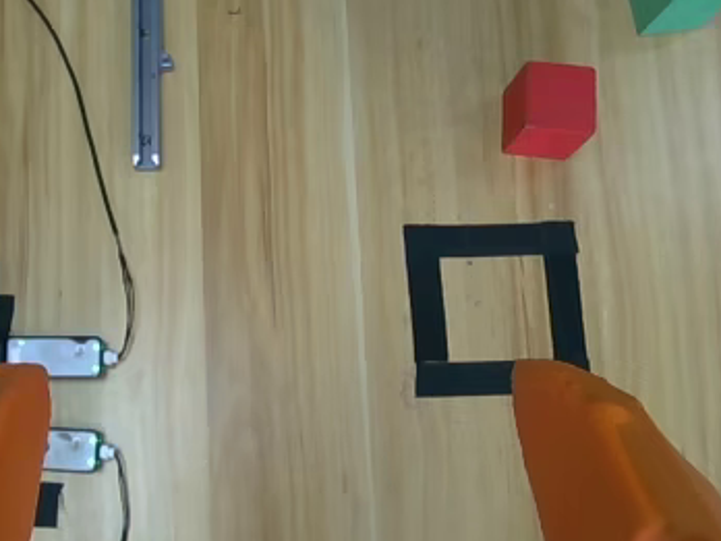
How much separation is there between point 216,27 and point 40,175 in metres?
0.140

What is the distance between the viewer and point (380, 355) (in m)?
0.472

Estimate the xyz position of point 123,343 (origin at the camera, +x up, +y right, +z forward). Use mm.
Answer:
(-41, -135, 448)

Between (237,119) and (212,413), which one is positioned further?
(237,119)

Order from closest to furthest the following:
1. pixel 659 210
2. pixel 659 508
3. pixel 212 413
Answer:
1. pixel 659 508
2. pixel 212 413
3. pixel 659 210

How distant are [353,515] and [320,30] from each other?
29.1cm

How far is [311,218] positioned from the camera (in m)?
0.484

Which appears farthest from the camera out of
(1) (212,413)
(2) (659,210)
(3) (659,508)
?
(2) (659,210)

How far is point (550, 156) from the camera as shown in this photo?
51.5 centimetres

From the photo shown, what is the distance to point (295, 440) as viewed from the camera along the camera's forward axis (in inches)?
17.82

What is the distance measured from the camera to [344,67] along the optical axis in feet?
1.671

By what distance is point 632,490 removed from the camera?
4.38 inches

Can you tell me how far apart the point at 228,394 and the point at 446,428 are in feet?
0.412

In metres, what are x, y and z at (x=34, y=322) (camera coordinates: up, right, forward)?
(-0.029, -0.186, 0.442)

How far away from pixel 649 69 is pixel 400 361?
0.244 metres

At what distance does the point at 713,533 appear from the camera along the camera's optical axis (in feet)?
0.337

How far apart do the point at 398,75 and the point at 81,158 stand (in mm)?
198

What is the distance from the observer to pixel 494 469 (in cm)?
46.8

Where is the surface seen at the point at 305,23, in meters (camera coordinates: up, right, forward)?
(0.150, -0.035, 0.512)

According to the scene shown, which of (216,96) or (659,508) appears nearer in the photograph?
(659,508)

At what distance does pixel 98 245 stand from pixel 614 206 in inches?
12.15

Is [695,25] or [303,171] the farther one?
[695,25]

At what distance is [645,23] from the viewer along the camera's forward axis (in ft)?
1.762
